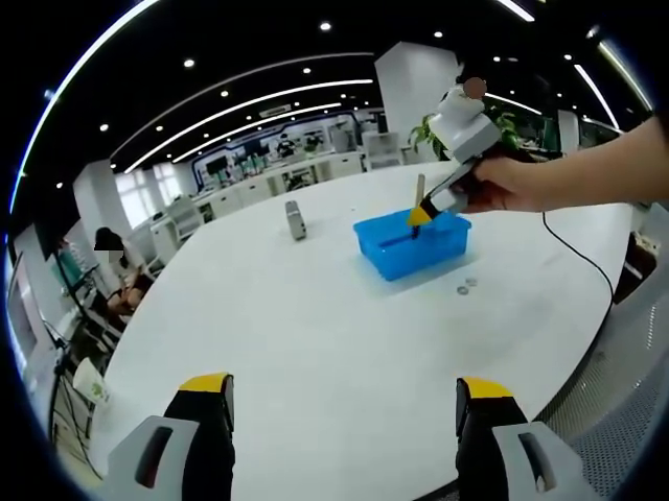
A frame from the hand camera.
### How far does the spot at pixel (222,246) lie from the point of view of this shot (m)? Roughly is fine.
0.59 m

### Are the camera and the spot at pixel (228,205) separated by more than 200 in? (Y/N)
N

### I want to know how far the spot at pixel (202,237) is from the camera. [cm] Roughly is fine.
76 cm

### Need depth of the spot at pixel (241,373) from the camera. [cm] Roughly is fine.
22 cm

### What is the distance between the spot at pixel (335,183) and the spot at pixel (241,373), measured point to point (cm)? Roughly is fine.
93 cm

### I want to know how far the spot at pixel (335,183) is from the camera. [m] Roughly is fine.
0.97 m

